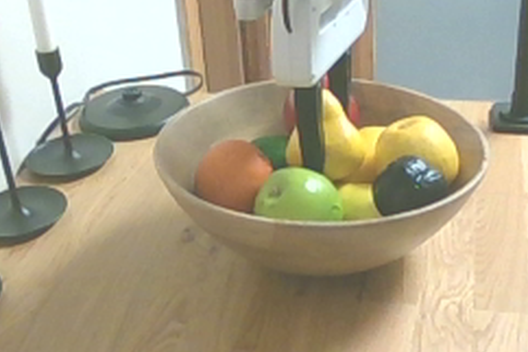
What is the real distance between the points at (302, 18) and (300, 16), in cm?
0.3
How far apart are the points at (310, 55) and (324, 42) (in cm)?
3.7
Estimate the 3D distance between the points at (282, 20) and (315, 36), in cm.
3.3
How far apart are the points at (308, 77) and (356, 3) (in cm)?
15.3
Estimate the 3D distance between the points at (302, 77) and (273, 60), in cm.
2.8
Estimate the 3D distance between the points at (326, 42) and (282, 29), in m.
0.06
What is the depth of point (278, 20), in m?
0.70
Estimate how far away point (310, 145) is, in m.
0.79
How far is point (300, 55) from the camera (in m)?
0.70
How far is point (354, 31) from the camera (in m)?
0.82
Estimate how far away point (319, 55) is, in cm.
72.4
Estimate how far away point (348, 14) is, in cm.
79.9
